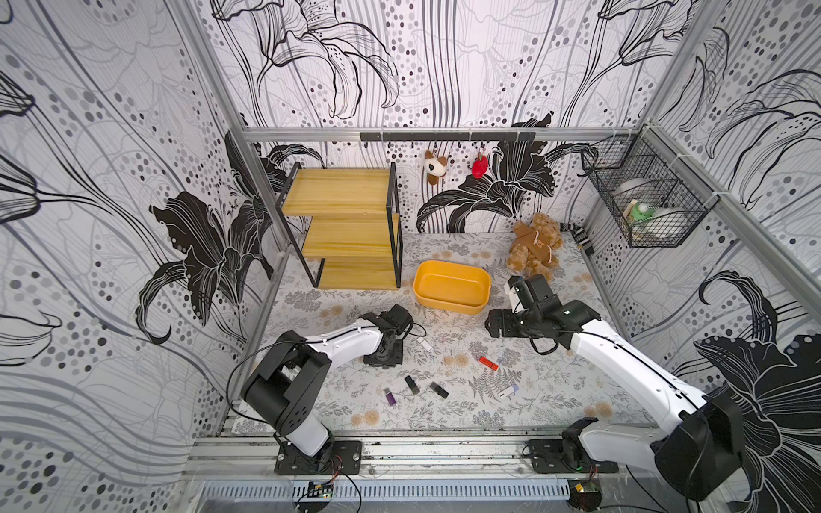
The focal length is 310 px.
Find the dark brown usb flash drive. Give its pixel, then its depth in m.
(444, 393), 0.850 m
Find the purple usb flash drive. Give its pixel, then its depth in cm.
(391, 398), 84.5 cm
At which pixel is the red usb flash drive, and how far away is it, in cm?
(485, 361), 91.2 cm
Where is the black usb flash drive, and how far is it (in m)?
(414, 387), 0.859 m
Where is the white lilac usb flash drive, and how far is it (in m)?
(513, 388), 0.850 m
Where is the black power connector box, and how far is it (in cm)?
(588, 493), 72.7 cm
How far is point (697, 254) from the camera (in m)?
0.77
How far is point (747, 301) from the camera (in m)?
0.65
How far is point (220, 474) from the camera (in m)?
0.74
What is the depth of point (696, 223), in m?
0.73
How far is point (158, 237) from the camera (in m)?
0.66
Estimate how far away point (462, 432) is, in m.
0.81
